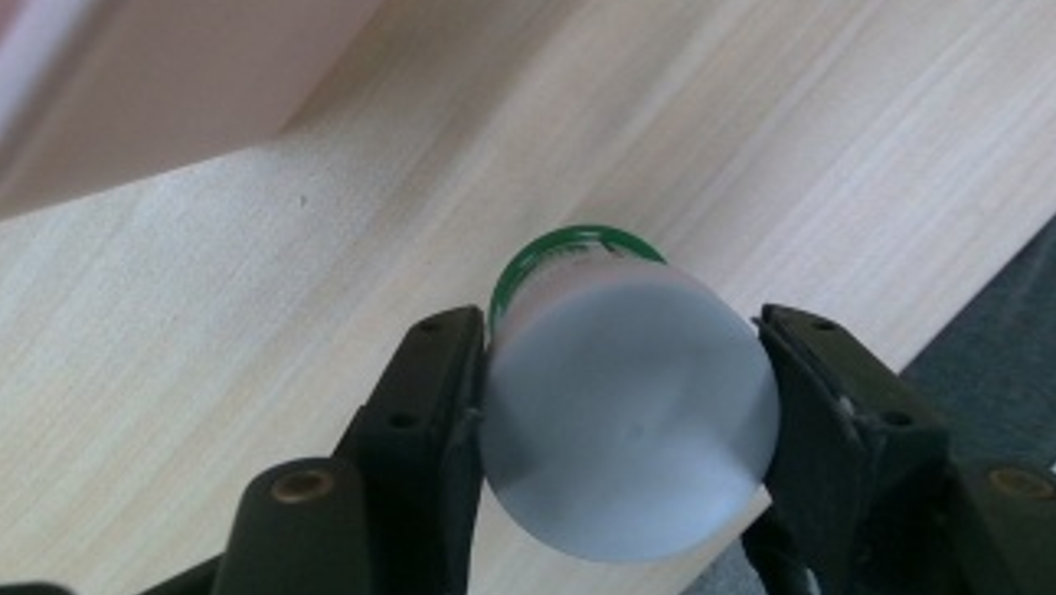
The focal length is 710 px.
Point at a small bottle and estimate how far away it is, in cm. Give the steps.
Pixel: (632, 390)
Endpoints: (488, 384), (775, 408)
Apparent size = sqrt((775 - 488)^2 + (408 - 384)^2) = 288 px
Actual size: about 3.7 cm
Depth = focal length * actual size / apparent size = 710 * 3.7 / 288 = 9.1 cm
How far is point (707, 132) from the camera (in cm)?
18.4
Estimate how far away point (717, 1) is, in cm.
17.5
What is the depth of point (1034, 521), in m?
0.063
